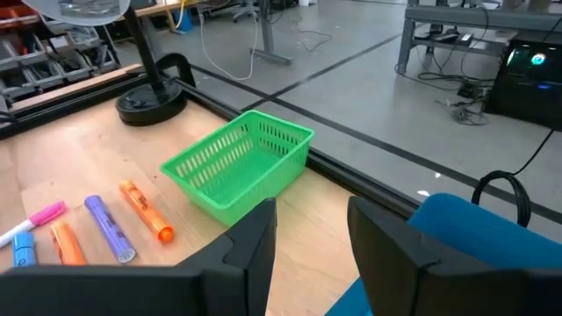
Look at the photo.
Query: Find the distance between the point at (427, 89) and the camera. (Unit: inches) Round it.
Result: The depth is 88 in.
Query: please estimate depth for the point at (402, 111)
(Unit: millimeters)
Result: Roughly 2001 mm.
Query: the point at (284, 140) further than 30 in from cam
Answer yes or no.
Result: no
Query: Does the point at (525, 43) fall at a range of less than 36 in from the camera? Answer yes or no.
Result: no
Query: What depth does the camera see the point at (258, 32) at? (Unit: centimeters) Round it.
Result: I'd estimate 388 cm.
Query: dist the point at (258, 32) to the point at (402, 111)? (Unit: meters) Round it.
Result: Roughly 2.62 m in a straight line.
